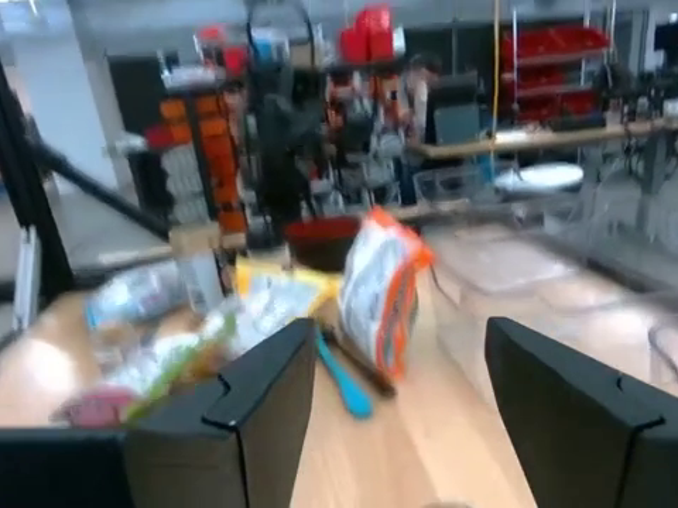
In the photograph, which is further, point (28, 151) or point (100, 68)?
point (100, 68)

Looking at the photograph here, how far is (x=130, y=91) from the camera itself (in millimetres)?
3915

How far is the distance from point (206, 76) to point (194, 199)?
0.736 m

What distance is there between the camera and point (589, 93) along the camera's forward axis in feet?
12.775

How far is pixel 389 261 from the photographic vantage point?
0.409 m

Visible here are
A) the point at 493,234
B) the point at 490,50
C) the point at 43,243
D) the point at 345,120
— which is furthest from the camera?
the point at 490,50

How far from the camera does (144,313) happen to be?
0.576m

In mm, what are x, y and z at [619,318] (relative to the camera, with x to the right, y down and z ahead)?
(284, 65, 449)

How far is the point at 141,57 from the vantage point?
3.850m

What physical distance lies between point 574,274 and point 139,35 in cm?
456.7

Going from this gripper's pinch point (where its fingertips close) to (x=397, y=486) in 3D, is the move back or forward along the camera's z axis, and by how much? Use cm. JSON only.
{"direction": "forward", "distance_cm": 18.5}

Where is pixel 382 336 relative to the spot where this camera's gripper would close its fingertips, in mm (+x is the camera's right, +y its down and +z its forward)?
(24, 54, 293)

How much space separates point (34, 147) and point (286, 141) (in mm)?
387

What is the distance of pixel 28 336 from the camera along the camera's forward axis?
593 mm

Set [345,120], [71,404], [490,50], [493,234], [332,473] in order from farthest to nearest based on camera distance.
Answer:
[490,50]
[493,234]
[345,120]
[71,404]
[332,473]

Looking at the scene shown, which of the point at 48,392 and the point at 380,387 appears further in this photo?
the point at 48,392

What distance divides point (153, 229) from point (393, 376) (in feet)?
1.562

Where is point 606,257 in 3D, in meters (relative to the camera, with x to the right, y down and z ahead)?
(0.327, 0.004, 0.542)

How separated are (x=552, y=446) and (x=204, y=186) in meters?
2.847

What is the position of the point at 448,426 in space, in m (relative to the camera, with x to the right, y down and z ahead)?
(0.083, 0.130, 0.339)

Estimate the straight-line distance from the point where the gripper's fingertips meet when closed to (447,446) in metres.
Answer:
0.251

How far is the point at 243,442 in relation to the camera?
60 mm

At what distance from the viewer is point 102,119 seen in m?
4.375

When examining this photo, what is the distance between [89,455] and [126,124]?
450.2 cm

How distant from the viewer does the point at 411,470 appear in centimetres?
30.5

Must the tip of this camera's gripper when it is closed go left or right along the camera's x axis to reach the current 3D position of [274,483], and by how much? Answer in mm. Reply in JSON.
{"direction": "left", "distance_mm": 25}

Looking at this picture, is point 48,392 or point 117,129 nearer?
point 48,392
